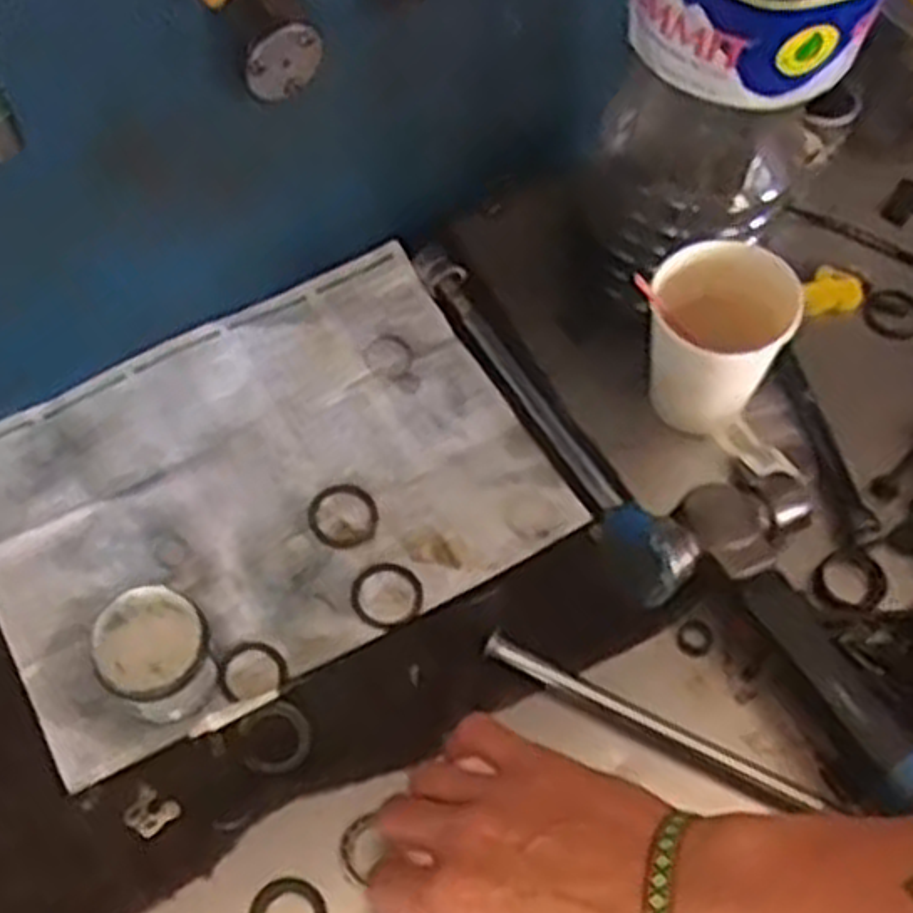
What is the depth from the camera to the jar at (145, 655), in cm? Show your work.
Opposite edges: (153, 585), (153, 724)
True span across the line of sight ≈ 6.7 cm
Span in the image = 724 - 585 = 139 px
Focal length ≈ 1180 px
Depth = focal length × true span / span in the image = 1180 × 6.7 / 139 = 56.9 cm
